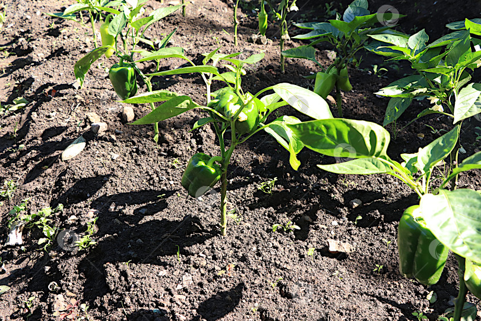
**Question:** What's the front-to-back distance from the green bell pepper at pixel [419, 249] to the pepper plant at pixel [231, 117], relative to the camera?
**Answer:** About 14.4 centimetres.

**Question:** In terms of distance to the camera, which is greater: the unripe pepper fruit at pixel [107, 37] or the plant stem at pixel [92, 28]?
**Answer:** The plant stem.

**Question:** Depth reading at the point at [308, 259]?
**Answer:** About 86.5 centimetres.

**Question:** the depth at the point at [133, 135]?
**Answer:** About 110.3 centimetres.

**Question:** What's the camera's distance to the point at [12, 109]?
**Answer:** About 119.5 centimetres.

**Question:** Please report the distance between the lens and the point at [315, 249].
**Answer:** About 88.2 centimetres.

